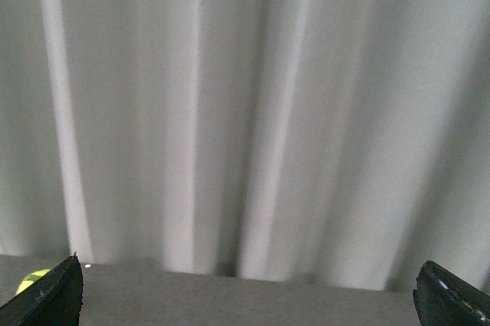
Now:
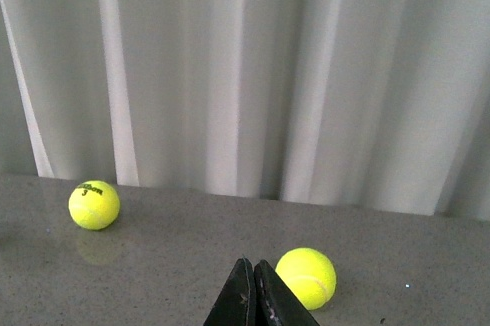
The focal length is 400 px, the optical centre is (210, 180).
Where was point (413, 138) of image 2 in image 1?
[362, 221]
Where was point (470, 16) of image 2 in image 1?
[410, 117]
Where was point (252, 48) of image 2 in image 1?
[206, 138]
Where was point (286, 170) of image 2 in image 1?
[242, 248]
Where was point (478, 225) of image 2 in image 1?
hidden
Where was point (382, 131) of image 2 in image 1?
[333, 212]
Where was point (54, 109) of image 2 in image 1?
[3, 189]
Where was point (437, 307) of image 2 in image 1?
out of view
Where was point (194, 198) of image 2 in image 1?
[150, 277]
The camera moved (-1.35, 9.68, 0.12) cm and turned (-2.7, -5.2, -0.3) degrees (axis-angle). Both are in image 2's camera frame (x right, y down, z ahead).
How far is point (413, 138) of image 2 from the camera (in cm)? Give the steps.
Same point in image 1: (362, 221)
Lens distortion: small
With the camera's turn undone = (362, 221) rotated by (2.7, 5.2, 0.3) degrees = (404, 204)
Shift in y = 204 - 138 = 66 px
Pixels from centre = 204 - 180 = 24 px
Depth = (focal length * move down - pixels from centre * move ahead) / shift = (400 * 9.68 - 24 * 0.12) / 66 = (3872 - 2.88) / 66 = 3869.12 / 66 = 58.6 cm
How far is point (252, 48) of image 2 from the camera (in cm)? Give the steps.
Same point in image 1: (206, 138)
Lens distortion: small
With the camera's turn undone = (206, 138) rotated by (2.7, 5.2, 0.3) degrees = (243, 119)
Shift in y = 119 - 48 = 71 px
Pixels from centre = 119 - 180 = -61 px
Depth = (focal length * move down - pixels from centre * move ahead) / shift = (400 * 9.68 - (-61) * 0.12) / 71 = (3872 - (-7.32)) / 71 = 3879.32 / 71 = 54.6 cm
